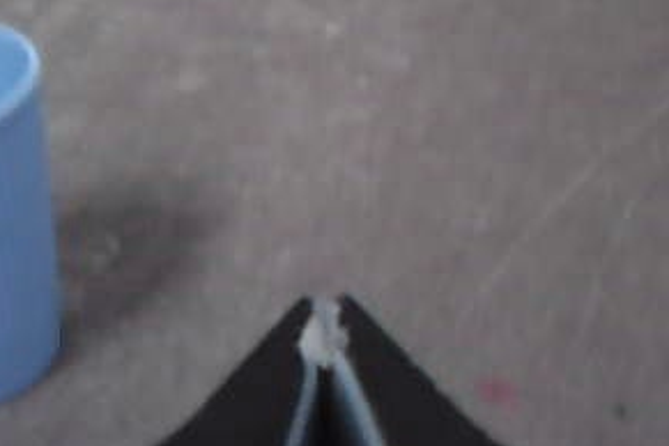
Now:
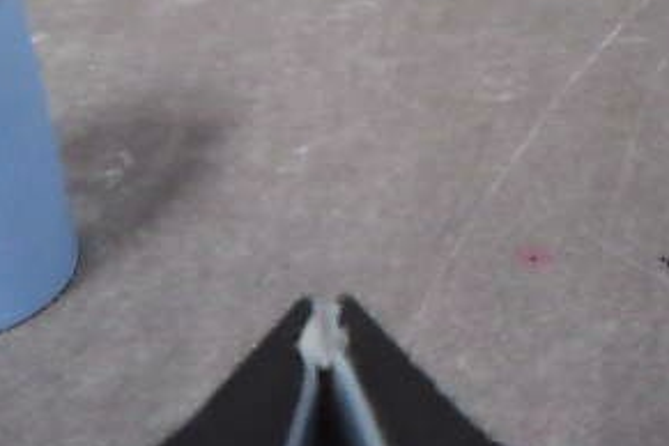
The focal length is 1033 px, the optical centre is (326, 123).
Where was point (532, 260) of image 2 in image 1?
[494, 396]
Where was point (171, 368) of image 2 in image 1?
out of view
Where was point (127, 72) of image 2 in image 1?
[120, 155]
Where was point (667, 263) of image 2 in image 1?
[620, 412]
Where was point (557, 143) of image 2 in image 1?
[526, 279]
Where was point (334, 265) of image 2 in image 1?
hidden
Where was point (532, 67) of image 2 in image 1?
[508, 198]
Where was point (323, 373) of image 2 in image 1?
on the gripper
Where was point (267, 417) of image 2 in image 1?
on the gripper
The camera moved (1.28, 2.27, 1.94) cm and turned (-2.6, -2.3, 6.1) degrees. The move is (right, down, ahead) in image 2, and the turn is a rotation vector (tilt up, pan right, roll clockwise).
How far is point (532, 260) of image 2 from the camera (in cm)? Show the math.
In image 1: (494, 396)
Lens distortion: small
With the camera's turn undone = (494, 396) rotated by (2.6, 2.3, -6.1) degrees = (560, 327)
Shift in y = 327 - 260 = 67 px
Pixels from centre = 327 - 123 = 204 px
Depth = (focal length × move down - pixels from centre × move ahead) / shift = (1033 × 2.27 - 204 × 1.94) / 67 = (2344.91 - 395.76) / 67 = 1949.15 / 67 = 29.1 cm
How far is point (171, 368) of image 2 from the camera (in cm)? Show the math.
In image 1: out of view, so can't triangulate
Depth ≈ 29.1 cm
